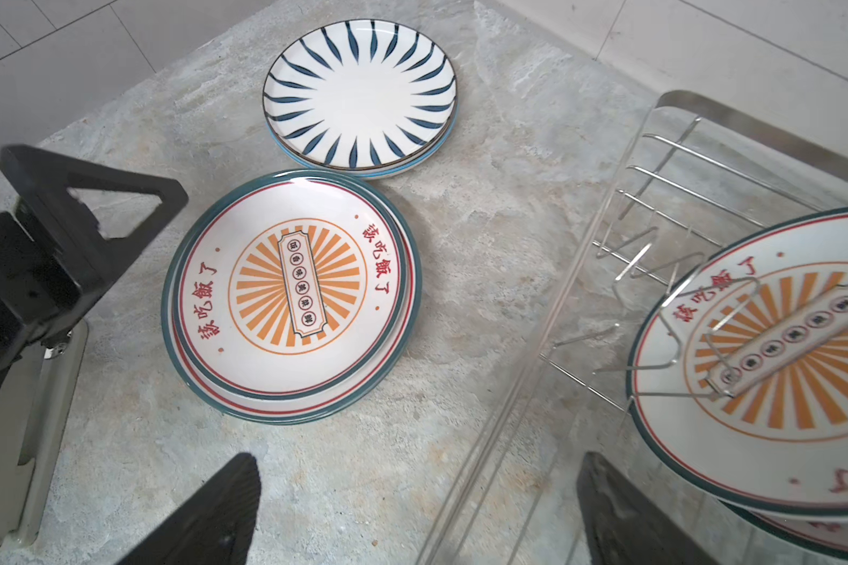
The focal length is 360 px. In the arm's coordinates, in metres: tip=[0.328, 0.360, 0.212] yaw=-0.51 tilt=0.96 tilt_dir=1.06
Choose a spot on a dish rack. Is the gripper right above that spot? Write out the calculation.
Dish rack: pixel (715, 174)
Going straight down, the gripper lands at: (405, 477)
Gap right in the picture ≈ 0.320 m
Gap up in the picture ≈ 0.253 m
Picture right, in the arm's axes = (cos(yaw), sin(yaw)) = (cos(-0.51), sin(-0.51)) = (0.873, -0.488)
Picture up, in the arm's axes = (-sin(yaw), cos(yaw)) = (0.488, 0.873)
Move = gap right · picture right + gap up · picture up = 0.320 · (0.873, -0.488) + 0.253 · (0.488, 0.873) = (0.403, 0.065) m
New position = tip + move = (0.328, 0.360) + (0.403, 0.065) = (0.731, 0.425) m
Length of the move = √(0.403² + 0.065²) = 0.408 m
Lined up (within 0.02 m)? 0.408 ≥ 0.02, so no
